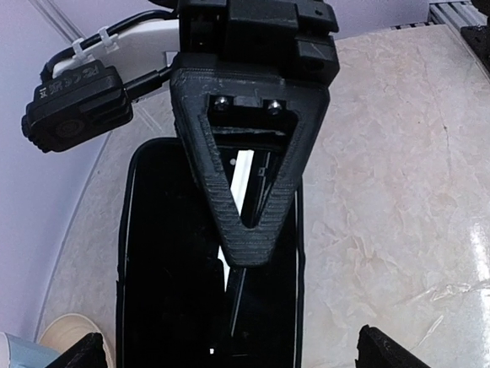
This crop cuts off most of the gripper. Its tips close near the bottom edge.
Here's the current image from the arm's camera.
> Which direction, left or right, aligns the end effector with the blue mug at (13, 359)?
left
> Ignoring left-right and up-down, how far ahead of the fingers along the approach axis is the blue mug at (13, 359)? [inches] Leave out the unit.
3.1
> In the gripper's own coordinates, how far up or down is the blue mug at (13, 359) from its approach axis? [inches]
down: 6.8
